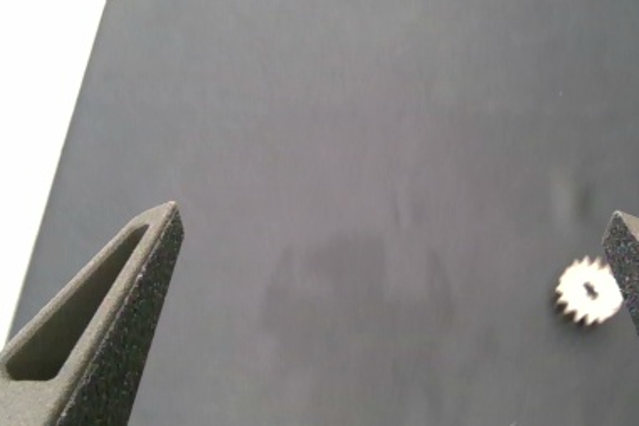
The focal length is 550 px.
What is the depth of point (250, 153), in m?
0.46
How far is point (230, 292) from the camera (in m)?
0.40
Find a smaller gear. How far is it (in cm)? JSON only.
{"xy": [589, 299], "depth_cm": 37.0}
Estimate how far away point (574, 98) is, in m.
0.47
